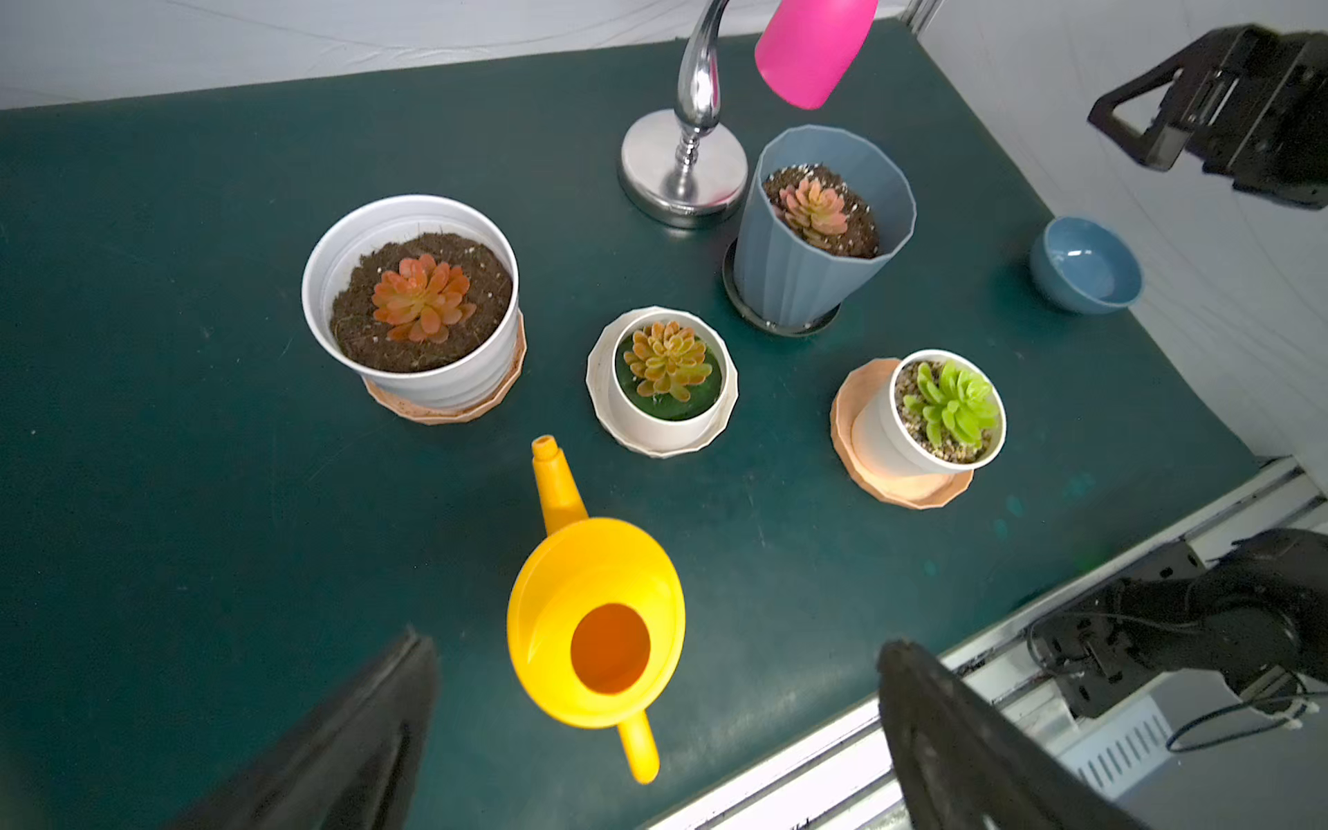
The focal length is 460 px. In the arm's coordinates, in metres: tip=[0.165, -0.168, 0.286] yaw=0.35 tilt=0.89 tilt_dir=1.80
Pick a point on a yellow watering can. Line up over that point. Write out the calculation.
Yellow watering can: pixel (597, 618)
Spot straight below the gripper: (610, 637)
Gap right in the image ≈ -0.007 m
Gap up in the image ≈ 0.009 m
Image right, in the arm's axes = (cos(yaw), sin(yaw)) = (cos(0.35), sin(0.35)) = (0.939, 0.343)
Image up, in the arm's axes = (-sin(yaw), cos(yaw)) = (-0.343, 0.939)
Move = gap right × image right + gap up × image up = -0.007 × (0.939, 0.343) + 0.009 × (-0.343, 0.939) = (-0.010, 0.006) m
New position = tip + move = (0.165, -0.168) + (-0.010, 0.006) = (0.155, -0.162) m
Length of the move = √((-0.010)² + 0.006²) = 0.012 m
Lined up before moving (within 0.02 m)? 0.012 < 0.02, so yes
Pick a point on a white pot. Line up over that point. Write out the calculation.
White pot: pixel (458, 384)
Spot straight below the gripper: (610, 637)
Gap right in the image ≈ -0.104 m
Gap up in the image ≈ 0.141 m
Image right, in the arm's axes = (cos(yaw), sin(yaw)) = (cos(0.35), sin(0.35)) = (0.939, 0.343)
Image up, in the arm's axes = (-sin(yaw), cos(yaw)) = (-0.343, 0.939)
Move = gap right × image right + gap up × image up = -0.104 × (0.939, 0.343) + 0.141 × (-0.343, 0.939) = (-0.146, 0.097) m
New position = tip + move = (0.165, -0.168) + (-0.146, 0.097) = (0.019, -0.071) m
Length of the move = √((-0.146)² + 0.097²) = 0.175 m
Lined up before moving (within 0.02 m)? 0.175 ≥ 0.02, so no
